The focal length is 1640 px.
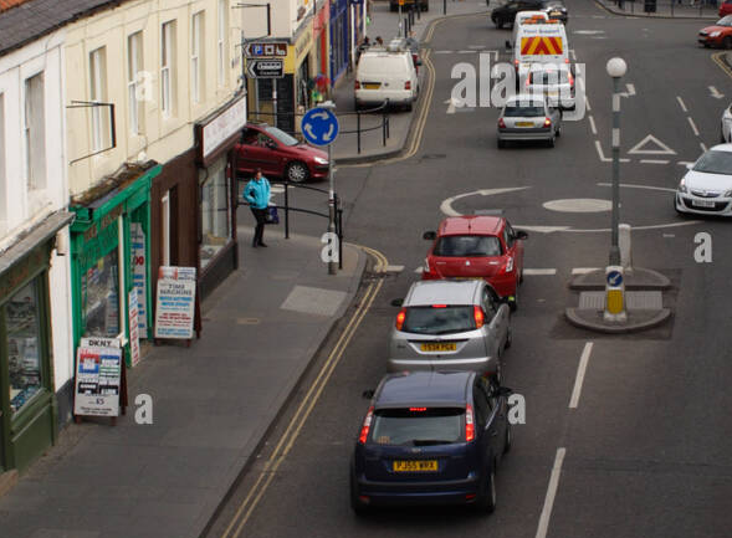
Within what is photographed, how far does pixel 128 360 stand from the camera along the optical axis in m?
24.0

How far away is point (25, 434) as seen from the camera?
67.2ft

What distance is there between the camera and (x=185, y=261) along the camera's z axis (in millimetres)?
27887

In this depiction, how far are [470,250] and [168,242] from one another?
4946 mm

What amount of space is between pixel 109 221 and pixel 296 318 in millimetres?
4791

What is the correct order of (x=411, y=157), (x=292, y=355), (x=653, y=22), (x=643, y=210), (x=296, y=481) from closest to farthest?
1. (x=296, y=481)
2. (x=292, y=355)
3. (x=643, y=210)
4. (x=411, y=157)
5. (x=653, y=22)

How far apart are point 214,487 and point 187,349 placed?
638cm

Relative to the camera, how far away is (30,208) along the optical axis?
20546 millimetres

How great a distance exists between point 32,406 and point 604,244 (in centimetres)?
1432

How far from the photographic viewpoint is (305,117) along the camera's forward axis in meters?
30.0

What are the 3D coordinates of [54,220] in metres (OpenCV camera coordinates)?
(-3.90, -0.62, 21.06)

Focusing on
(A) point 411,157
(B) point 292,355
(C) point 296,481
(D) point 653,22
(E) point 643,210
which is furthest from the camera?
(D) point 653,22

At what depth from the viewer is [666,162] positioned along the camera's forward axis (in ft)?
133

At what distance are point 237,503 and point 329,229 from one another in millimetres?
15042

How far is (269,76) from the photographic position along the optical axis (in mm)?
34191

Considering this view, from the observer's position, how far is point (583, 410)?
883 inches

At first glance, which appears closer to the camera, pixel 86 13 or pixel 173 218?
pixel 86 13

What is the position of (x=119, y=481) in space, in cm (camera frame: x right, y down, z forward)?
(-291, 251, 2013)

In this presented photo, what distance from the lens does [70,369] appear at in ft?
73.7

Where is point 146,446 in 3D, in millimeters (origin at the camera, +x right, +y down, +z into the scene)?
(-2774, 2241, 21405)

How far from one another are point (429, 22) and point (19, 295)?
5842 cm

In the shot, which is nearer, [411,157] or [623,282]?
[623,282]

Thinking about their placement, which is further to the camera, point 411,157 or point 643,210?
point 411,157
